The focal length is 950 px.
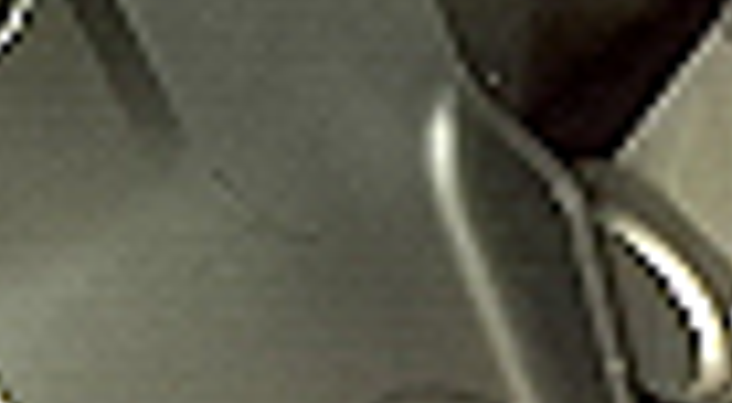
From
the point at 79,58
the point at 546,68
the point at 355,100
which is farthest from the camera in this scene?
the point at 546,68

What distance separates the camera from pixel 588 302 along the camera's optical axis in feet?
1.357

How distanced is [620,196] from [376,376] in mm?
128

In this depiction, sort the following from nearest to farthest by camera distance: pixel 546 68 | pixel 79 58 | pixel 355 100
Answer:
pixel 79 58, pixel 355 100, pixel 546 68

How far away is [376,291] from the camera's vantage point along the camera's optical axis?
40.2 cm

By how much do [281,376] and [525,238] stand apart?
0.119m

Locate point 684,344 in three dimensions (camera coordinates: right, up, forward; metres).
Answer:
(0.135, -0.060, 0.402)

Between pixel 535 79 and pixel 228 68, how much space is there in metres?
0.171

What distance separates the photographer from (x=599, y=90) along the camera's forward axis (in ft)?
1.504

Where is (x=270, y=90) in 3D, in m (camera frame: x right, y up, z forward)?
(-0.036, 0.043, 0.361)

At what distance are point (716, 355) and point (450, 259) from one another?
0.117 metres

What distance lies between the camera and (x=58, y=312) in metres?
0.334

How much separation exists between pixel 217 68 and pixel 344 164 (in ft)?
0.219

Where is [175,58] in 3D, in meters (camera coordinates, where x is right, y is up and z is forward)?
(-0.067, 0.051, 0.338)

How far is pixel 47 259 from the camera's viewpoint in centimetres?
32.9

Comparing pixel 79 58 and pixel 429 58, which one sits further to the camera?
pixel 429 58

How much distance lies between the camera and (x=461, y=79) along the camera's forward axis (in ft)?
1.320

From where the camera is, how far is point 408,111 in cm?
39.4

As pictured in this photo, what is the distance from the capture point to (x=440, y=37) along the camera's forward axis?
1.296 feet

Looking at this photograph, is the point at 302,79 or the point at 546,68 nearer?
the point at 302,79

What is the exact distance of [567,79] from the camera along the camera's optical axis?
18.34 inches

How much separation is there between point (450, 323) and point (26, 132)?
20.0cm
